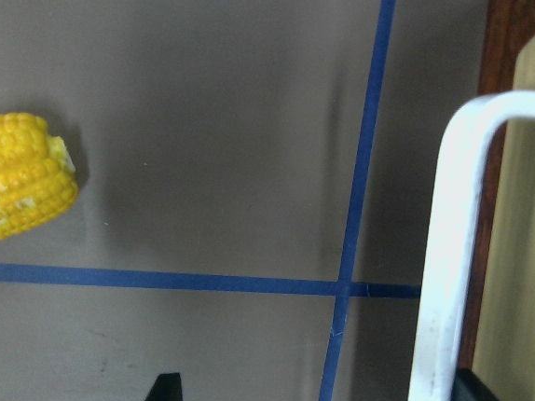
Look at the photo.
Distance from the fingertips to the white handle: 10.4 cm.
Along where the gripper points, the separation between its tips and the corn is 3.2 cm.
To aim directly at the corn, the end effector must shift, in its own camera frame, up.
